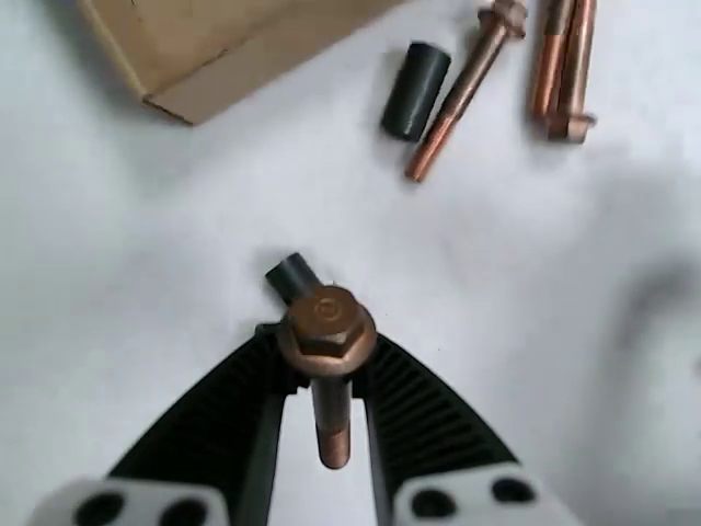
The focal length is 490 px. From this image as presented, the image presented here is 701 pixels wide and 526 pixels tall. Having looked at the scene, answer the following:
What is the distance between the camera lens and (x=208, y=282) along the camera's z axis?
219 millimetres

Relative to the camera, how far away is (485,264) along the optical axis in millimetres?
214

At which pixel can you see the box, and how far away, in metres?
[220,55], 0.160 metres

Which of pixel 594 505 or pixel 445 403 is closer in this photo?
pixel 445 403

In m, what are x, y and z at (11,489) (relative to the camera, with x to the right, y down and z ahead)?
(-0.158, 0.106, 0.230)

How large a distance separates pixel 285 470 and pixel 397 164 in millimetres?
145

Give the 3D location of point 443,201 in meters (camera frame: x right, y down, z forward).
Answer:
(0.040, -0.026, 0.212)

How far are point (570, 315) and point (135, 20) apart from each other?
0.713 feet

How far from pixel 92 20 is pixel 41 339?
142 millimetres

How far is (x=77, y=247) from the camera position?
0.219m

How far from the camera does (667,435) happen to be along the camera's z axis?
21.8 cm

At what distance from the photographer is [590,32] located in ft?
0.631

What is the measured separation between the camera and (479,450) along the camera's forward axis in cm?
8.6

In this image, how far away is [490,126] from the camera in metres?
0.208

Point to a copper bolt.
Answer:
(325, 328)

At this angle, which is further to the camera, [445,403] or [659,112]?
[659,112]

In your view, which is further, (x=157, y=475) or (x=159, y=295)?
(x=159, y=295)

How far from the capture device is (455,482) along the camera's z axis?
3.02 inches

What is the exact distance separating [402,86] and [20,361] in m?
0.207
